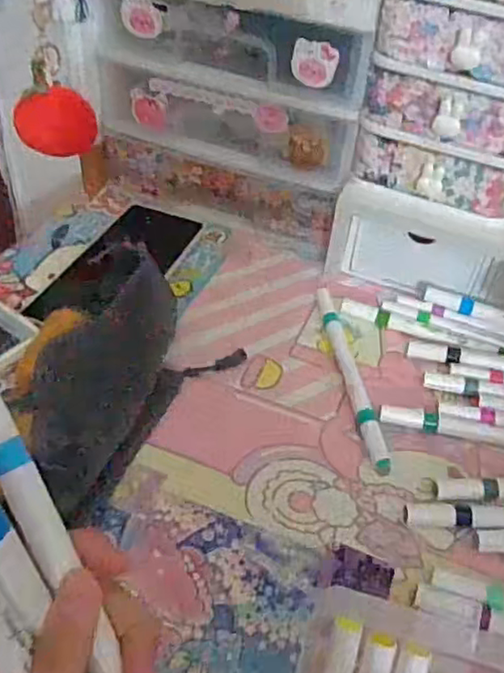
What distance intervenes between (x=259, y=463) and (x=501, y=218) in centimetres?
26.5

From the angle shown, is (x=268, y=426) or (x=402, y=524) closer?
(x=402, y=524)

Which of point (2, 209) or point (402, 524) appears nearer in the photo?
point (402, 524)

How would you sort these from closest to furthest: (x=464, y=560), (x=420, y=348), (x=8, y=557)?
1. (x=8, y=557)
2. (x=464, y=560)
3. (x=420, y=348)

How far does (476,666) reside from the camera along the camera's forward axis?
1.023ft

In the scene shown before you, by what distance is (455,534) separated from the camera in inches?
14.30

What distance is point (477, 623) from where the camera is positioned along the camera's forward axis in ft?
1.067

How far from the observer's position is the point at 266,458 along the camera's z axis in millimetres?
405

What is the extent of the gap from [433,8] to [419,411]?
0.269 metres

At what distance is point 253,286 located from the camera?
52.7 cm

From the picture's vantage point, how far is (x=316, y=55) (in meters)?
0.444

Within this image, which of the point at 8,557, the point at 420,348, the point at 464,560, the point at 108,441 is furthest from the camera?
the point at 420,348

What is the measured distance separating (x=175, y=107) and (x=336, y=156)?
0.473 ft

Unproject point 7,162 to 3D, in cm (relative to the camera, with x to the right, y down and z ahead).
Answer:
(-20.2, -14.7, 53.0)

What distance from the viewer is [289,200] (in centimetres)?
53.4

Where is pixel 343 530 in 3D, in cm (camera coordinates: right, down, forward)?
(5.4, 11.2, 37.0)

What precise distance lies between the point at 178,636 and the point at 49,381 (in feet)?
0.564

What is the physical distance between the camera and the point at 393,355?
46.6 cm

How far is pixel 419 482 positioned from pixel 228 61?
1.113 ft

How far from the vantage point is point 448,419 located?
1.385 ft

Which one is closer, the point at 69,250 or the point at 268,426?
the point at 268,426

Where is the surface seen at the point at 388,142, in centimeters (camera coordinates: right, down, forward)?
(10.5, -14.9, 45.9)
